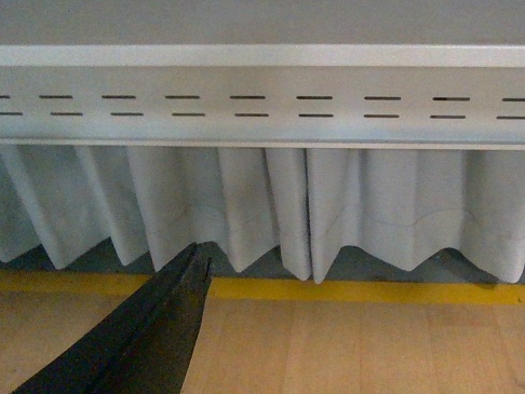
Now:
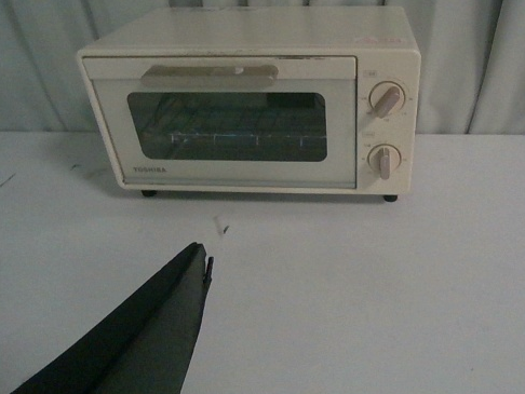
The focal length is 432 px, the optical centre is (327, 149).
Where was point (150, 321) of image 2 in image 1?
on the gripper
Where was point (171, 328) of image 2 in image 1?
on the gripper
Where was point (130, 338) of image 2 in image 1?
on the gripper
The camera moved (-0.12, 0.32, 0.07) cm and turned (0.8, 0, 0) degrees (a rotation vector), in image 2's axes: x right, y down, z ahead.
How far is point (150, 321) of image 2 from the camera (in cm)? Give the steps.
Same point in image 1: it moves with the camera, so can't triangulate
Estimated depth ≈ 7.4 cm
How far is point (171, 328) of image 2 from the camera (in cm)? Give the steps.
Same point in image 1: it moves with the camera, so can't triangulate
Estimated depth ≈ 8.1 cm
